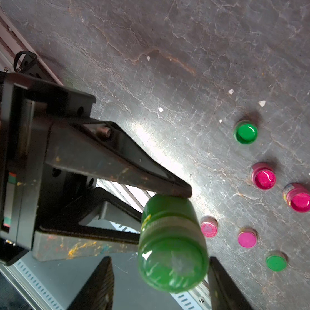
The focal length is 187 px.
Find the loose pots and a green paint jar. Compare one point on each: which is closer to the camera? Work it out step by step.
Loose pots: at (263, 177), depth ≈ 28.4 cm
Green paint jar: at (167, 213), depth ≈ 9.5 cm
Comparison: 9.5 < 28.4
Answer: green paint jar
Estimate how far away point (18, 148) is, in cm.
9.4
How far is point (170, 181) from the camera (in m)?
0.112
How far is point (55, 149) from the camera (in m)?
0.090
